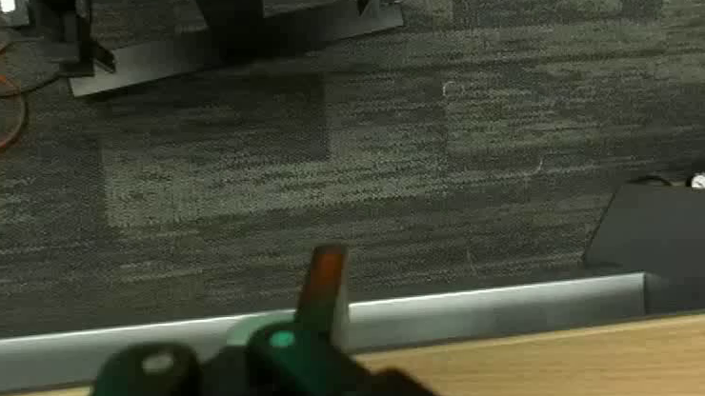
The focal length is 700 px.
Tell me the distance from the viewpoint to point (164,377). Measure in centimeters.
10.7
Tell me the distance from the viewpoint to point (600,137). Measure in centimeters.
119.6
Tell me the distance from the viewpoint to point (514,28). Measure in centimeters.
117.1
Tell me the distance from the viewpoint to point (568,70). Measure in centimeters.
118.5
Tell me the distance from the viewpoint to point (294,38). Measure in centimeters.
106.4
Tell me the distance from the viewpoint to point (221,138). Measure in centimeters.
111.3
